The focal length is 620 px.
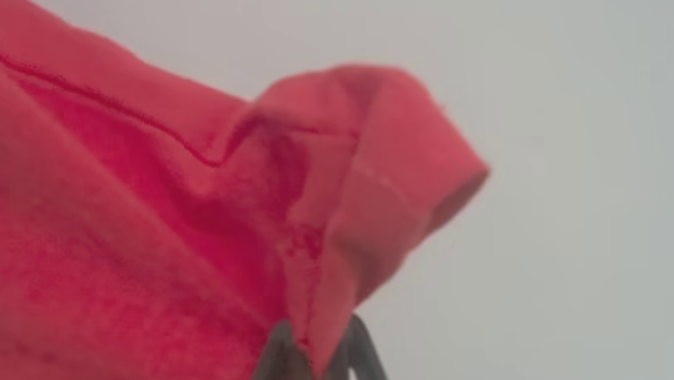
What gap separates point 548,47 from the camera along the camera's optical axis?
1.305 ft

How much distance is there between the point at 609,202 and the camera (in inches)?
16.69

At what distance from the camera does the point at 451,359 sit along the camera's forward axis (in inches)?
17.01

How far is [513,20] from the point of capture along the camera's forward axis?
0.392 metres

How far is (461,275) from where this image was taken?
0.423 meters

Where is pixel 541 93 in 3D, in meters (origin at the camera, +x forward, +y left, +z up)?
(0.403, -0.129, 0.061)

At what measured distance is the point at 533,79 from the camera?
0.401 metres

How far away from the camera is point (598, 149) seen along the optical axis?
41.5cm

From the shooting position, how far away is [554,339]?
0.433 meters

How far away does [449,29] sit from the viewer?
15.37 inches

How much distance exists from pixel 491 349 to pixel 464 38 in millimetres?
210

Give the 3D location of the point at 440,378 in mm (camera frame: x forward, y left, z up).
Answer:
(433, -72, -132)

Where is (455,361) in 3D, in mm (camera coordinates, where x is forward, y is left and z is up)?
(432, -82, -120)

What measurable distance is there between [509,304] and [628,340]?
9.1cm
